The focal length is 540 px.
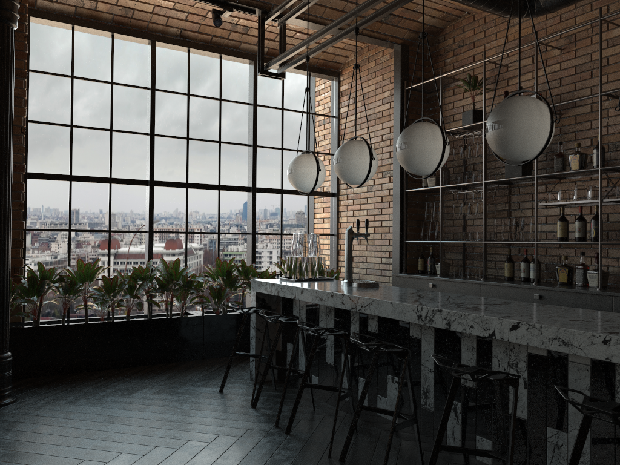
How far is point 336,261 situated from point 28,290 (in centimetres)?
366

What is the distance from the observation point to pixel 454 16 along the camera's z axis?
5.79 metres

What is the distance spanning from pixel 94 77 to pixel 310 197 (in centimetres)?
289

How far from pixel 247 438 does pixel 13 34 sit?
347cm

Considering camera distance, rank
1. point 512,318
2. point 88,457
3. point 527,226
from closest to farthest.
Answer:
point 512,318 → point 88,457 → point 527,226

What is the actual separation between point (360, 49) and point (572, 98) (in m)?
2.88

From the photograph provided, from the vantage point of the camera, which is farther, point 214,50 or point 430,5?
point 214,50

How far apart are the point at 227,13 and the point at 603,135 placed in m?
3.50

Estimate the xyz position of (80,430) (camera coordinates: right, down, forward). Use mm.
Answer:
(-1490, 1289, 3490)

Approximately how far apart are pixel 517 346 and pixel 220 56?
16.4 feet

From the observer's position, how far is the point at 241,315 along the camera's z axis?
584 centimetres

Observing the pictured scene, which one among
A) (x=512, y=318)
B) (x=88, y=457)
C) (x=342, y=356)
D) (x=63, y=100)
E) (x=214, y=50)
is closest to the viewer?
(x=512, y=318)

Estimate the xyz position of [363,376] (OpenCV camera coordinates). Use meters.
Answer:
(0.37, 1.00, 3.70)

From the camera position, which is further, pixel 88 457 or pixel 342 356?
pixel 342 356

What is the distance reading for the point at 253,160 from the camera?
21.2 ft

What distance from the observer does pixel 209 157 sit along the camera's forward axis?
6276mm

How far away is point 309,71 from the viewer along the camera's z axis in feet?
22.6

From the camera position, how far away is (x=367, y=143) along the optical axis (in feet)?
12.9

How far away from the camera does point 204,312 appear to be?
596 cm

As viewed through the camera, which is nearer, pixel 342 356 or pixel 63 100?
pixel 342 356

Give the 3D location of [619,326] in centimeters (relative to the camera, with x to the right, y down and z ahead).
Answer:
(131, 40, 227)

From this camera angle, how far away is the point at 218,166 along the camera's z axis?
633 cm

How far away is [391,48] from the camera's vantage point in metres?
6.18
